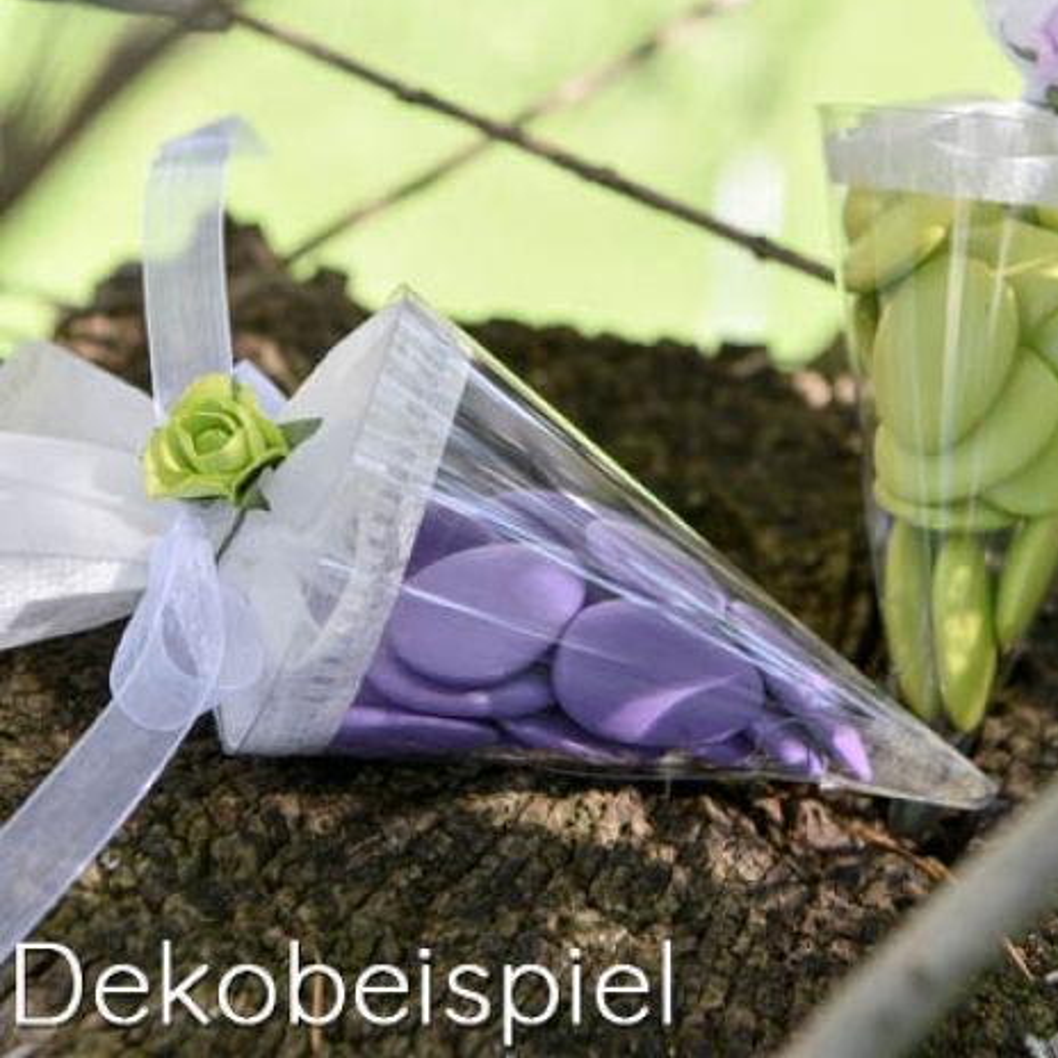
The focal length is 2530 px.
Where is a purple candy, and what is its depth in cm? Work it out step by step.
Pixel: (653, 678)
Endpoints: (557, 653), (760, 710)
Size in pixels = sqrt((760 - 557)^2 + (710 - 653)^2) = 211 px
True size: about 2.7 cm
Distance = focal length * true size / size in pixels = 2530 * 2.7 / 211 = 32.4 cm
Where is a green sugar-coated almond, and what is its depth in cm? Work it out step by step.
Pixel: (942, 352)
Endpoints: (910, 448), (972, 258)
Size in pixels = sqrt((972 - 910)^2 + (448 - 258)^2) = 200 px
True size: about 2.7 cm
Distance = focal length * true size / size in pixels = 2530 * 2.7 / 200 = 34.2 cm
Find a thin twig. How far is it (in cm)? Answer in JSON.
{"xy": [623, 62], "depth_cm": 47.4}
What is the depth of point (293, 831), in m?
0.309
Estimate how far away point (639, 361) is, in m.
0.441
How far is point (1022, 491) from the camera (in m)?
0.340
